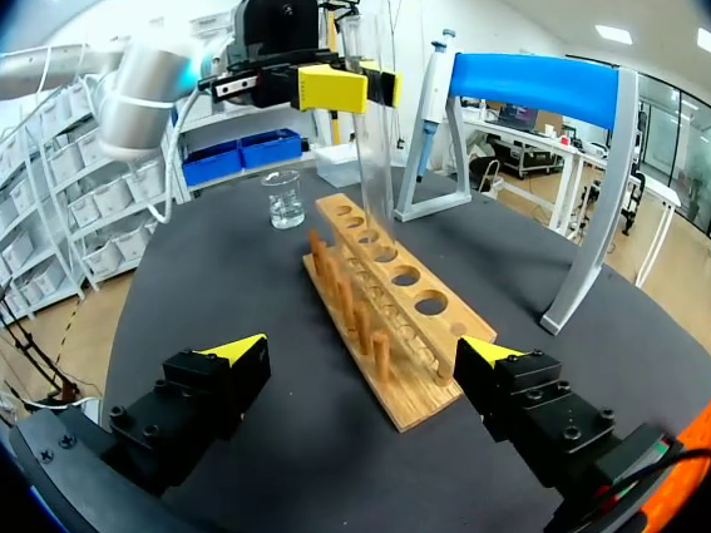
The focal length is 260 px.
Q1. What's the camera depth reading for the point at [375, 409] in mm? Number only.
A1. 189

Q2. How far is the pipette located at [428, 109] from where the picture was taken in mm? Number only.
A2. 293

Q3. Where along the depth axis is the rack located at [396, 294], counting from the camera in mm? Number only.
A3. 174

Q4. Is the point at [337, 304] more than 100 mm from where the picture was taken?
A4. Yep.

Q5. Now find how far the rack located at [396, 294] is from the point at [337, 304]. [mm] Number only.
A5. 102

